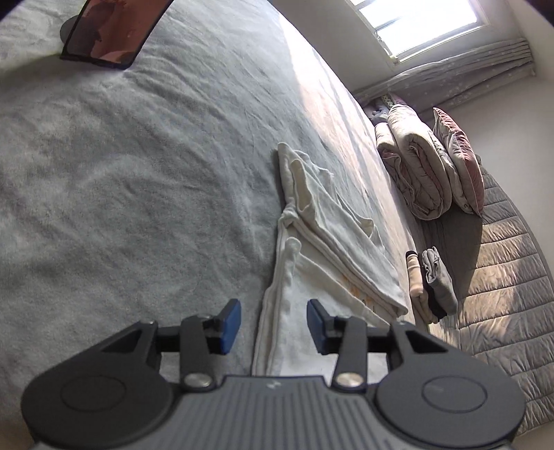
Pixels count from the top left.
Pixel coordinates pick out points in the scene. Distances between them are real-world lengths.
How far is pixel (161, 257) to pixel (216, 235)? Roughly is fine.
Around 0.05 m
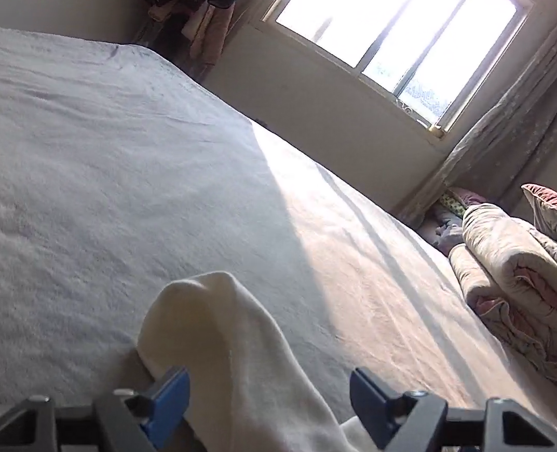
How far is pixel (152, 259) to pixel (245, 15)? Roughly is fine.
Around 2.37 m
